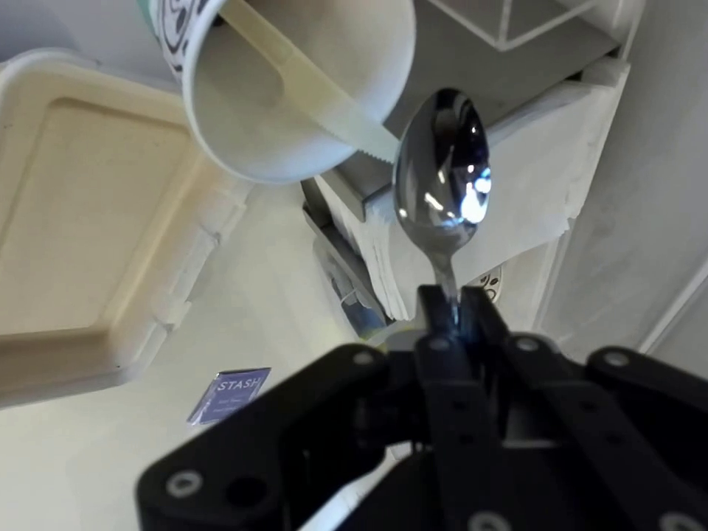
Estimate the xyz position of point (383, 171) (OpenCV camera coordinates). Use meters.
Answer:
(0.014, -0.045, 0.259)

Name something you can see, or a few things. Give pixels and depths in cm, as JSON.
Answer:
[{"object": "pale plastic knife", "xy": [313, 85], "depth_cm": 21.7}, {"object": "spoon", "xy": [441, 176], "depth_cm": 17.9}, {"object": "cup", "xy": [237, 125], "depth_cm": 21.5}]

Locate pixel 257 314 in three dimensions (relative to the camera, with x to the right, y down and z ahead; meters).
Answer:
(-0.087, 0.044, 0.485)

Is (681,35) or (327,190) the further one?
(327,190)

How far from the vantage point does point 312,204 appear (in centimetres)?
40.1

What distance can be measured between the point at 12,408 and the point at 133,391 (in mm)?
91

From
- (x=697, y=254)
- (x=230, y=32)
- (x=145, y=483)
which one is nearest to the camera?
(x=145, y=483)

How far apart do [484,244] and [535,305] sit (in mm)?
255

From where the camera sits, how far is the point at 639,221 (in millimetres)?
385

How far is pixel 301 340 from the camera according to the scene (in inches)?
22.20

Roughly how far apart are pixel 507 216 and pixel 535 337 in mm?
196

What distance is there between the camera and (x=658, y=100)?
311 millimetres

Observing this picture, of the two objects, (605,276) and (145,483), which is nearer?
(145,483)

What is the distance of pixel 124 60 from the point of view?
0.260 meters

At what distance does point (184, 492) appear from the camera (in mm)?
82

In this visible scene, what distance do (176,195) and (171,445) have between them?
34.1 centimetres

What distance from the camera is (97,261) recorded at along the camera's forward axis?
0.342 meters

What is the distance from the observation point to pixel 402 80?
0.209 metres
